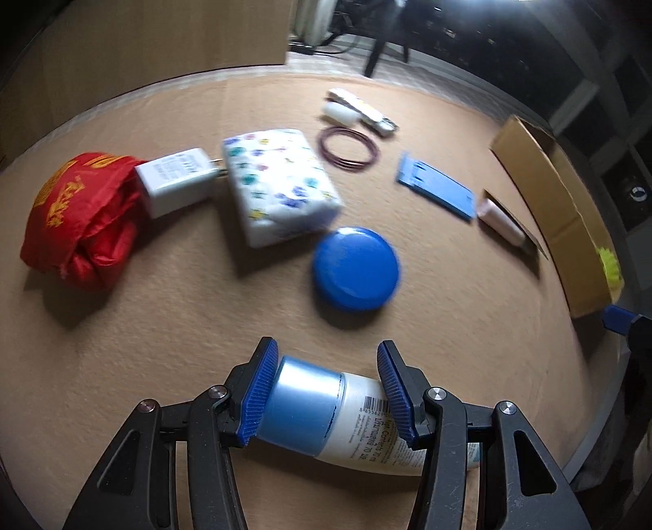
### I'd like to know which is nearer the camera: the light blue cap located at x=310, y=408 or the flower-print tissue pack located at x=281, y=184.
the light blue cap

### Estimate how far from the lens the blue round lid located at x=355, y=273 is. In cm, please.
13.2 cm

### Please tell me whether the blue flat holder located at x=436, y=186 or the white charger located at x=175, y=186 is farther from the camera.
the blue flat holder

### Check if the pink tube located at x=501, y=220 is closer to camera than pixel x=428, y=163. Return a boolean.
true

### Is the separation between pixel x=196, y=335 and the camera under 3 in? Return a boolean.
false

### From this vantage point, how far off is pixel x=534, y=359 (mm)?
151 mm

